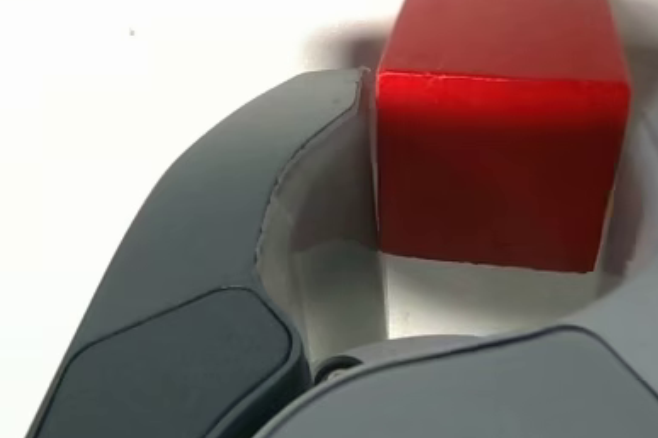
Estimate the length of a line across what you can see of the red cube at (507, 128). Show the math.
True size ≈ 3.7 cm
Opposite edges: (378, 124), (623, 133)
Apparent size = √((623 - 378)² + (133 - 124)²) = 245 px
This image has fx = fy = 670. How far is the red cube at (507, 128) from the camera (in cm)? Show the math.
Distance from the camera = focal length × true size / apparent size = 670 × 3.7 / 245 = 10.1 cm
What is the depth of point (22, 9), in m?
0.158
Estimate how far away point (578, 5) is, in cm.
12.3
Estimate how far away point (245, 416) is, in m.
0.065
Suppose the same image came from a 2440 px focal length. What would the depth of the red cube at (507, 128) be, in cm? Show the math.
Distance from the camera = focal length × true size / apparent size = 2440 × 3.7 / 245 = 36.8 cm
